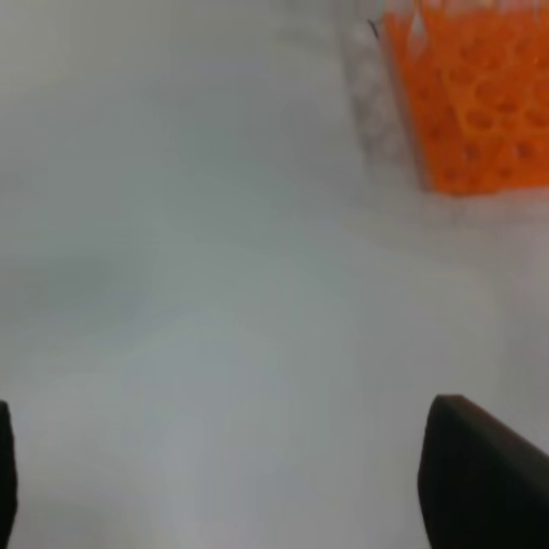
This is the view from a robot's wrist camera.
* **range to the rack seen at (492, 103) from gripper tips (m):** 0.367
